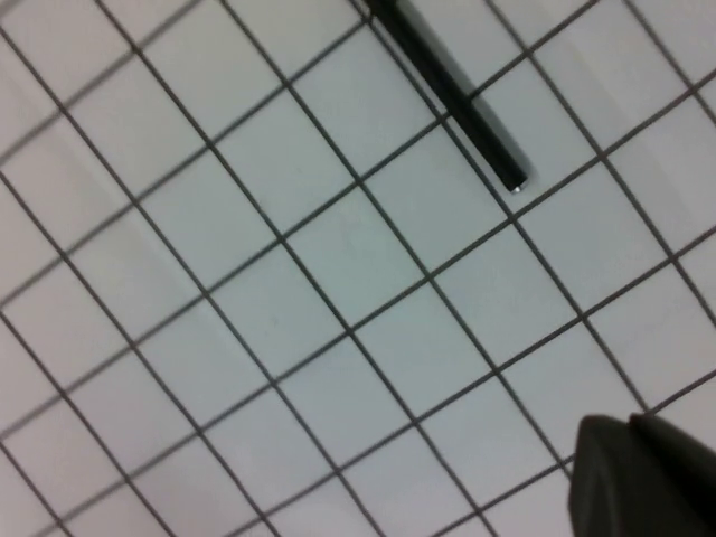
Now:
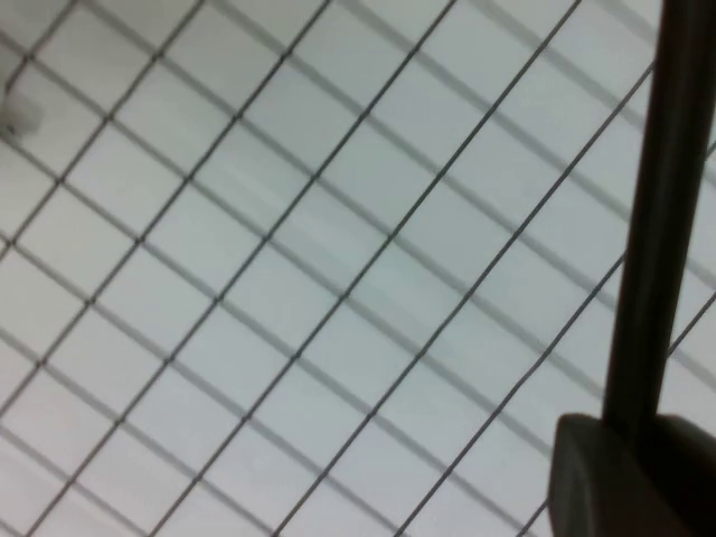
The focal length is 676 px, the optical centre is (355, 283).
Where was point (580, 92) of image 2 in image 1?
out of view
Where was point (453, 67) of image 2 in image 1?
out of view
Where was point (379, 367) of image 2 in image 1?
[478, 208]
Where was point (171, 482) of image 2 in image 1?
[193, 273]
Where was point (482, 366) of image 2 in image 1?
[604, 243]
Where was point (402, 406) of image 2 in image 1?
[489, 264]
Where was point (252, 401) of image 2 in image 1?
[313, 205]
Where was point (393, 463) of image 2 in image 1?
[455, 327]
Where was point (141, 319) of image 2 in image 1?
[209, 62]
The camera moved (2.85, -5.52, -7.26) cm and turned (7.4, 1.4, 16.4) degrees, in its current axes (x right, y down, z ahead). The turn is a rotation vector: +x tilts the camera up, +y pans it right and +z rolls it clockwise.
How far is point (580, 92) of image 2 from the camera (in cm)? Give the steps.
In image 1: out of view, so can't triangulate
Depth ≈ 35.9 cm
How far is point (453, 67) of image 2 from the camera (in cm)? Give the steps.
In image 1: out of view, so can't triangulate
Depth ≈ 35.8 cm
